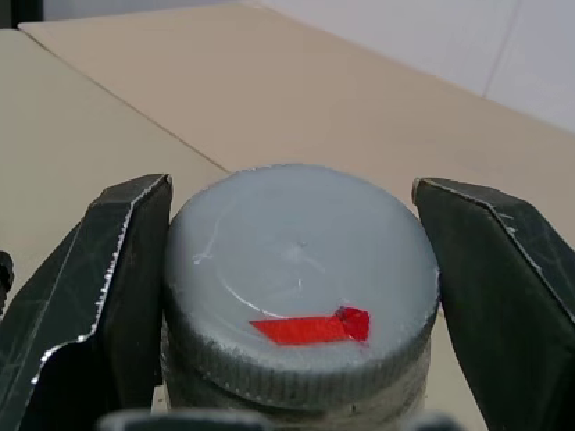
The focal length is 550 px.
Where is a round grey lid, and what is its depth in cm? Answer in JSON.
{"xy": [293, 280], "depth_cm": 7.7}
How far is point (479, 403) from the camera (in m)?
0.073
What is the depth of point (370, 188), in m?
0.098
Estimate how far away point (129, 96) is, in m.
0.508
